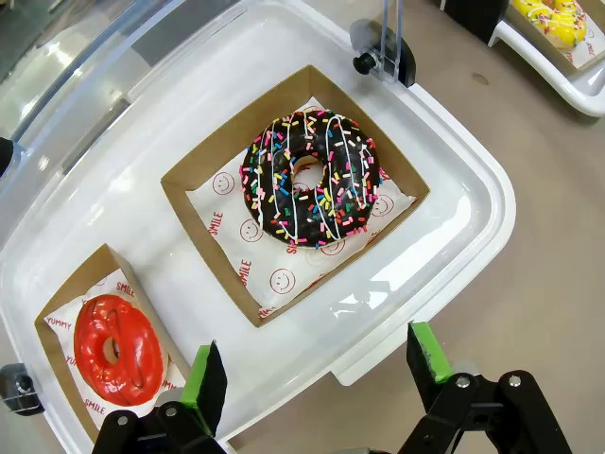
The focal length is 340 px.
(1) Is pixel (x=449, y=399) or is pixel (x=564, y=122) the farther one from the camera?
1) pixel (x=564, y=122)
2) pixel (x=449, y=399)
Solution: 1)
(2) Tell me the distance between the camera and the red glazed donut @ (x=117, y=345).
1) 23.7 centimeters
2) 51.2 centimeters
3) 11.0 centimeters
Solution: 1)
(3) From where this photo was taken, how far away is pixel (x=88, y=141)?
1) 81.6 centimeters
2) 27.7 centimeters
3) 39.7 centimeters
4) 56.9 centimeters
Solution: 2)
(4) dist the red glazed donut @ (x=117, y=345) to pixel (x=371, y=385)?
1) 9.4 centimeters
2) 19.9 centimeters
3) 88.8 centimeters
4) 42.1 centimeters
Solution: 2)
(5) What's the z-distance of pixel (x=371, y=385) from the camera?
1) 13.0 centimeters
2) 22.7 centimeters
Solution: 2)
(6) How much is the distance from pixel (x=415, y=18) to pixel (x=403, y=257)?
1) 13.5 centimeters
2) 8.2 centimeters
3) 22.3 centimeters
Solution: 3)
(7) Distance, pixel (x=516, y=364) to pixel (x=88, y=141)?
1) 62.4 centimeters
2) 138.3 centimeters
3) 41.9 centimeters
4) 92.9 centimeters
Solution: 3)
